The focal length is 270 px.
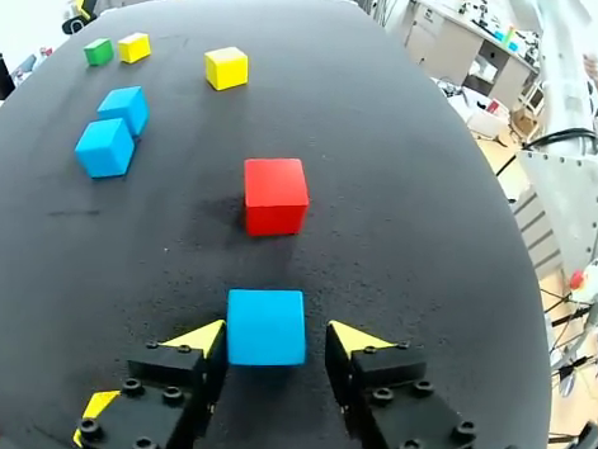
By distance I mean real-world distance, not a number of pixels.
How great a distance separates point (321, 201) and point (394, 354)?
4.34 inches

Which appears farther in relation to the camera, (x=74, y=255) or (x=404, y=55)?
(x=404, y=55)

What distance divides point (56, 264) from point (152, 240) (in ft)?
0.241

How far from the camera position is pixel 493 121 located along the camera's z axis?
155.8 centimetres

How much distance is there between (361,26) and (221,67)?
35.5 cm

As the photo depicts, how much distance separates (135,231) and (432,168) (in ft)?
0.744

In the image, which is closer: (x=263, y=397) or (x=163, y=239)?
(x=263, y=397)

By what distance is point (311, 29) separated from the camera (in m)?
0.333

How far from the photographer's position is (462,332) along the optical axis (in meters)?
0.136

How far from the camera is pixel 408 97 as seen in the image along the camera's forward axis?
0.859ft

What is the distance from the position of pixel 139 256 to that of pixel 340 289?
114 millimetres

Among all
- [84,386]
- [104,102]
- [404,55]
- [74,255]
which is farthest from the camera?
[404,55]

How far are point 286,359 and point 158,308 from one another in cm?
7.4

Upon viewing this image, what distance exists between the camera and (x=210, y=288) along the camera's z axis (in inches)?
5.10

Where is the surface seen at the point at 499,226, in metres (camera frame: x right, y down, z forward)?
(0.177, 0.002, 0.187)

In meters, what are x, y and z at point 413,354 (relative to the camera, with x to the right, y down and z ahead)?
(0.037, 0.041, 0.072)

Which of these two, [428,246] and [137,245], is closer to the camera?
[137,245]

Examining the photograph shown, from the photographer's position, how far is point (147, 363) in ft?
0.212

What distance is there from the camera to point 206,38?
11.10 inches

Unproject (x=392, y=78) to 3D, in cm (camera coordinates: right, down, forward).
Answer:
(12.0, -18.0, 28.1)

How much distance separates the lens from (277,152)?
0.604ft

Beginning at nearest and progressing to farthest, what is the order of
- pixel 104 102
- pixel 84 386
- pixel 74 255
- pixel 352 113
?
pixel 84 386, pixel 74 255, pixel 104 102, pixel 352 113

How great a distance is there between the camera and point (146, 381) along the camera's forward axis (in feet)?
0.208
